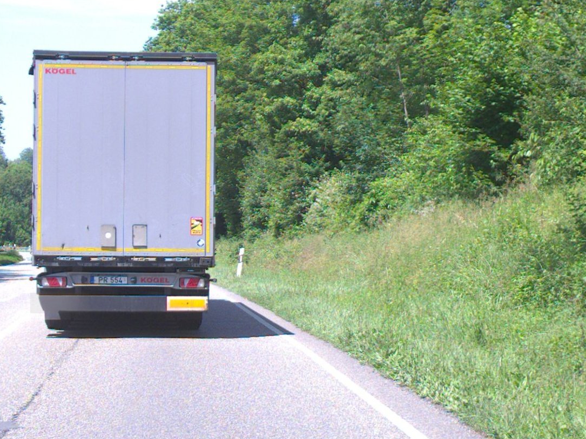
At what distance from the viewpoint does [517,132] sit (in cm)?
3947

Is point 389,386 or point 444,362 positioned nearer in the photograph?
point 389,386

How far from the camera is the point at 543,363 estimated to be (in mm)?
19412

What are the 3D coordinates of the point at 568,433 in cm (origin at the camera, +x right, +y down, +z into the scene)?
(189, 146, 1275)

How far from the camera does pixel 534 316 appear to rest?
2256 cm

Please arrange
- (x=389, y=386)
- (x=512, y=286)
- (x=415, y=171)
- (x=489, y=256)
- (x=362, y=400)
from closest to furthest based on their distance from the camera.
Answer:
(x=362, y=400), (x=389, y=386), (x=512, y=286), (x=489, y=256), (x=415, y=171)

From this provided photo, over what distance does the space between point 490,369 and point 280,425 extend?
4.77m

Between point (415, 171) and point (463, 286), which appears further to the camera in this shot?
point (415, 171)

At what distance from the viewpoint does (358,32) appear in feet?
219

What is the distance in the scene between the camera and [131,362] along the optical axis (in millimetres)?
20408

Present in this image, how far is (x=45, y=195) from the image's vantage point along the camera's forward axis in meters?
24.6

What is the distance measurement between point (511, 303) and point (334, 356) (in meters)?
4.35

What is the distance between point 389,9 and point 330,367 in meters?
49.4

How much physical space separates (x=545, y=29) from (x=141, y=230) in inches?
657

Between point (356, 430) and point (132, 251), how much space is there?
1181cm

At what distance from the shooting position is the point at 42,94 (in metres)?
24.7

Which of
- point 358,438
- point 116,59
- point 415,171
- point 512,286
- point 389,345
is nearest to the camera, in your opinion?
point 358,438

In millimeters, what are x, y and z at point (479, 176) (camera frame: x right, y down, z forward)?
(4396, -1000, 43897)

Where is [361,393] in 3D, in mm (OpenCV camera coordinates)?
(624, 1575, 16871)

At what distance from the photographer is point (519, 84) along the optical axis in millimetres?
38947

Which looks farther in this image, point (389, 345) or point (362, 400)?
point (389, 345)

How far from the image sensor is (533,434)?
42.1 feet

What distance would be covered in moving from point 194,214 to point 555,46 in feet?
43.0
